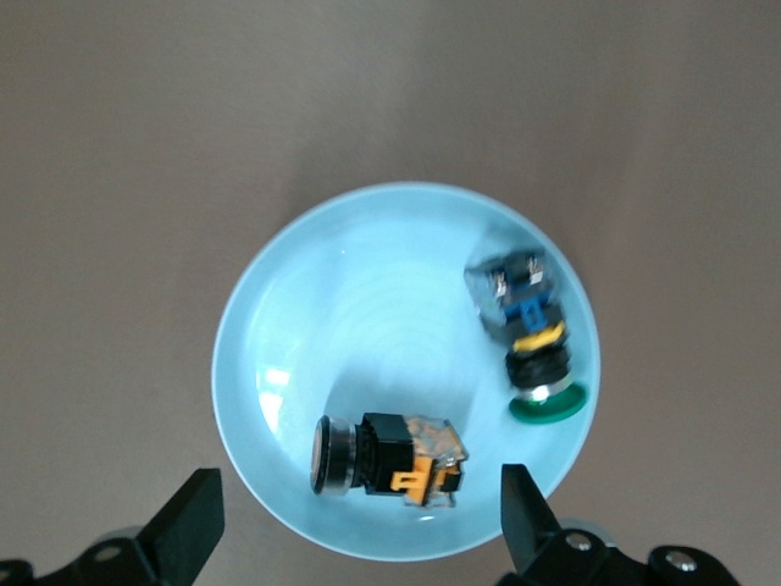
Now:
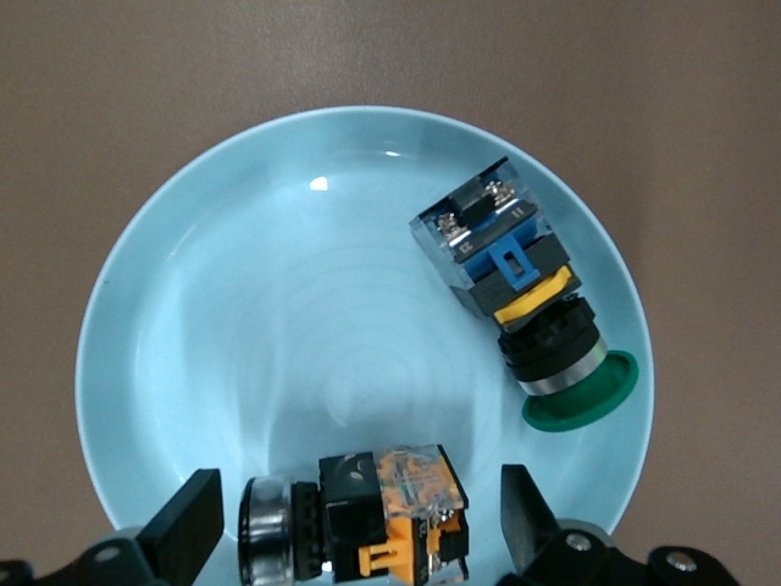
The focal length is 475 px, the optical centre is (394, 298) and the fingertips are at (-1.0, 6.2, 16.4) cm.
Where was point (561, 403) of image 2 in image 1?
[534, 407]
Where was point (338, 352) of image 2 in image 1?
[393, 342]
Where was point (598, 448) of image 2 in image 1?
[548, 442]
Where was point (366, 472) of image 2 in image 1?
[401, 426]
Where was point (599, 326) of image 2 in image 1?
[570, 366]
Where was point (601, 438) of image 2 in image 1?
[551, 436]
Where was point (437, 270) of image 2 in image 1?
[475, 304]
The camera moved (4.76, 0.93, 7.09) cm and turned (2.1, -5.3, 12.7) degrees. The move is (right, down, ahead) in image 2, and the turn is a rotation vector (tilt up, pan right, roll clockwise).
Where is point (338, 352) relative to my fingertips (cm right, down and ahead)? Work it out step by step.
In image 1: (393, 342)
Lens distortion: small
Without the rotation = (393, 342) rotated by (-2.1, 5.3, -12.7) degrees = (449, 354)
Shift in x = 449 - 338 = 111 px
Pixels from centre = 449 - 394 = 55 px
Depth = (focal length × move right - pixels from centre × move ahead) / shift = (475 × 4.76 - 55 × 7.09) / 111 = (2261 - 389.95) / 111 = 1871.05 / 111 = 16.9 cm
Right of the camera = (x - centre x) × depth / focal length = (338 - 394) × 16.9 / 475 = -2.0 cm
Down from the camera = (y - centre y) × depth / focal length = (352 - 298) × 16.9 / 475 = 1.9 cm
Offset = (right, down, depth) - fingertips = (-2.0, 1.9, 16.9) - (-1.0, 6.2, 16.4) = (-1.0, -4.3, 0.5) cm
Between the fingers? no
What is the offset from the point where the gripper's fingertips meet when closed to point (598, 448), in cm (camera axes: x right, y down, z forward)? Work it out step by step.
In image 1: (548, 442)
Lens distortion: small
Without the rotation = (548, 442) rotated by (-2.1, 5.3, -12.7) degrees = (632, 423)
Shift in x = 632 - 598 = 34 px
Pixels from centre = 632 - 394 = 238 px
Depth = (focal length × move right - pixels from centre × move ahead) / shift = (475 × 4.76 - 238 × 7.09) / 34 = (2261 - 1687.42) / 34 = 573.58 / 34 = 16.9 cm
Right of the camera = (x - centre x) × depth / focal length = (598 - 394) × 16.9 / 475 = 7.3 cm
Down from the camera = (y - centre y) × depth / focal length = (448 - 298) × 16.9 / 475 = 5.3 cm
Offset = (right, down, depth) - fingertips = (7.3, 5.3, 16.9) - (-1.0, 6.2, 16.4) = (8.3, -0.9, 0.5) cm
Between the fingers? no
